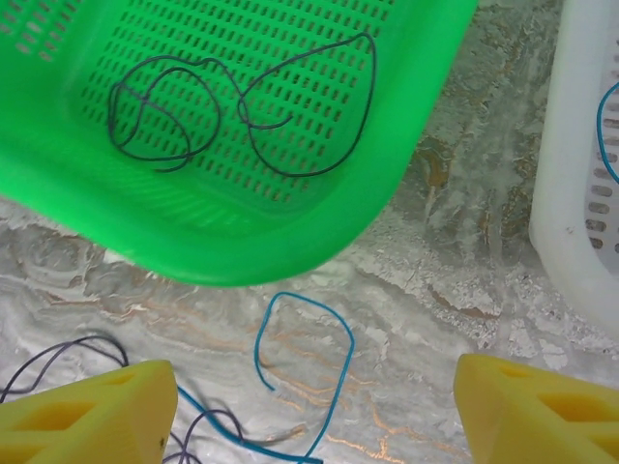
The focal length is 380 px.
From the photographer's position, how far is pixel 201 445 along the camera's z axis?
212 millimetres

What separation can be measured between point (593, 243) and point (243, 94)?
0.213 m

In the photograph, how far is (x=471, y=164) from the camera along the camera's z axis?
0.707 feet

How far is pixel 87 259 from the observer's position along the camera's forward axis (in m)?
0.237

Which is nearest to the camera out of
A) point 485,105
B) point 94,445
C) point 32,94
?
point 94,445

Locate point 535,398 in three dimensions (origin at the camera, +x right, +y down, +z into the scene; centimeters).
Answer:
(4.1, 3.0, 6.8)

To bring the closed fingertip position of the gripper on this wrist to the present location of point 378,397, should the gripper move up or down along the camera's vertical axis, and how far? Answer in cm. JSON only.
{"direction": "down", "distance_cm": 5.4}

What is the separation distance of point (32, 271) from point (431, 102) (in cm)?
25.7

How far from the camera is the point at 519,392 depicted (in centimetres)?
7.0

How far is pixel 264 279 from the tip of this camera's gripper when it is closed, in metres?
0.041

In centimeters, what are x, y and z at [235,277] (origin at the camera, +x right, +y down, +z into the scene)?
(-2.5, 1.5, 12.5)

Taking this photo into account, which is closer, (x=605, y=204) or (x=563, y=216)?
(x=563, y=216)

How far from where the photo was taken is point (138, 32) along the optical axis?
0.250m

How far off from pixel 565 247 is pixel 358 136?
0.121 metres

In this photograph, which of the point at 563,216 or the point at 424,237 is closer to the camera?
the point at 563,216

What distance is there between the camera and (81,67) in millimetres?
252

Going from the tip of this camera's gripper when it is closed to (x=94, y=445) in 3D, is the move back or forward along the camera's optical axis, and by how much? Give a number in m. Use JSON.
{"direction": "back", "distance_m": 0.031}

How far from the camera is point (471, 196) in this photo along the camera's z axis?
0.699 feet

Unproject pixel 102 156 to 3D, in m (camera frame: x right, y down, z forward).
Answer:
(-0.126, -0.046, 0.225)

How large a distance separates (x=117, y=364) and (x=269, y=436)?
0.100 metres

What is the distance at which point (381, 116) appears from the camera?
0.127 m

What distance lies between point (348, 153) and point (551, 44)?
13.8cm

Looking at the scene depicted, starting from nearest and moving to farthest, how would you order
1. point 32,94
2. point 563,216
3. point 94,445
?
point 94,445
point 563,216
point 32,94

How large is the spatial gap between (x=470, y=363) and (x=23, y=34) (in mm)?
296

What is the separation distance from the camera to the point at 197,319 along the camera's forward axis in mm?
223

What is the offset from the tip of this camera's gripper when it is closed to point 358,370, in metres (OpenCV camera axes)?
(0.025, 0.041, 0.114)

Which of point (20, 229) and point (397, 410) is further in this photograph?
point (20, 229)
